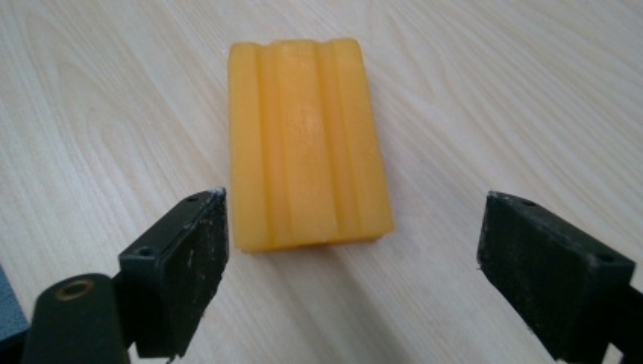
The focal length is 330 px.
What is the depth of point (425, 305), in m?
0.166
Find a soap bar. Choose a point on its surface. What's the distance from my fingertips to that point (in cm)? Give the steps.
Where the fingertips would meet: pixel (347, 201), depth: about 11.2 cm
Soap bar: pixel (308, 193), depth: about 14.9 cm
Ahead = object depth - fingertip depth = 14.9 - 11.2 = 3.7 cm
Right of the fingertips: about -1.4 cm
Down from the fingertips: about -0.1 cm
Total distance = sqrt(ahead^2 + right^2 + down^2) = sqrt(3.7^2 + (-1.4)^2 + (-0.1)^2) = 4.0 cm
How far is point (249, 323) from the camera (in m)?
0.158
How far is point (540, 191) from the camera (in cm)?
18.8
